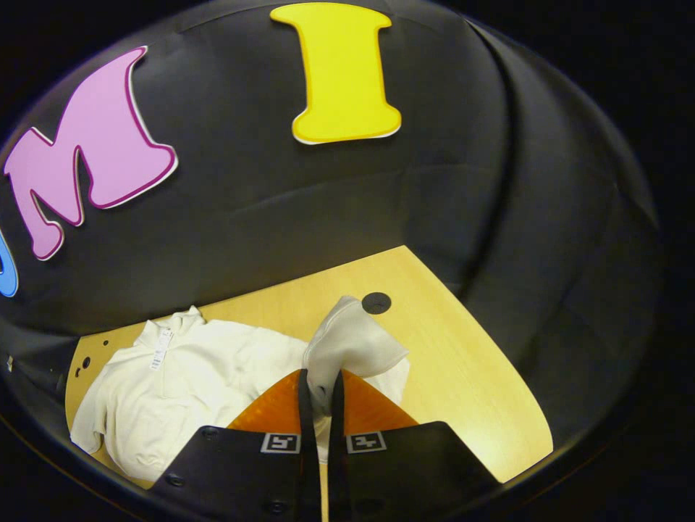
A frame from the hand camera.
I want to know how far the wooden table near (468, 377) is from pixel (203, 179). (in centimeters) Answer in JSON. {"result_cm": 49.0}
does pixel (489, 288) sit closer to the lens than pixel (203, 179) does
Answer in JSON. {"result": false}
Can you tell how far the wooden table near (468, 377) is from the camera (centimeters)? Answer in JSON. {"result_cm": 27.1}
Which of pixel (197, 354) and pixel (513, 242) is at the front, depth-wise? Answer in JSON. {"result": "pixel (197, 354)"}
Between pixel (476, 128) and pixel (158, 209), what's closest to the camera? Answer in JSON. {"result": "pixel (158, 209)"}
the depth at pixel (226, 223) (centimeters)? Answer in JSON. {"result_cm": 31.3}
